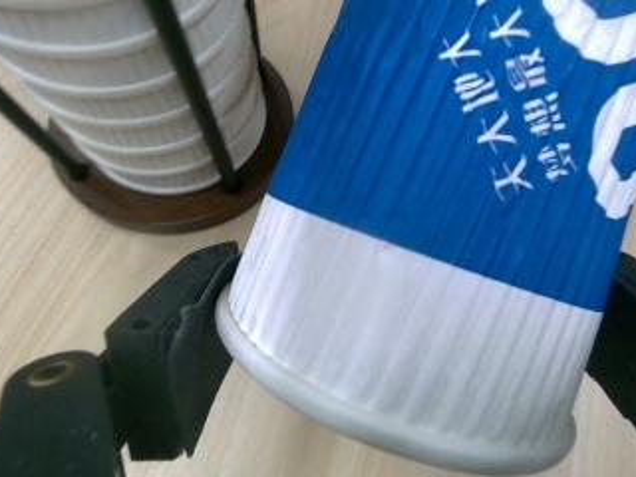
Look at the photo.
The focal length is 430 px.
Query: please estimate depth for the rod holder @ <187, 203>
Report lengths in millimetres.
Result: 187 mm
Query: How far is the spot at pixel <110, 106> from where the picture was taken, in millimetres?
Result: 137 mm
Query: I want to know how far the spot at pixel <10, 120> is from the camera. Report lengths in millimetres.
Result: 152 mm
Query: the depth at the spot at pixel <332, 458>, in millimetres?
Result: 159 mm
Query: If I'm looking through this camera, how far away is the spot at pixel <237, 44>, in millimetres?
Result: 147 mm
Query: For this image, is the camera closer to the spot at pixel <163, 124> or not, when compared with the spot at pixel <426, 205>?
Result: no
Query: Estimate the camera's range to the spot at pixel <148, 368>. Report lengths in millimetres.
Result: 63 mm
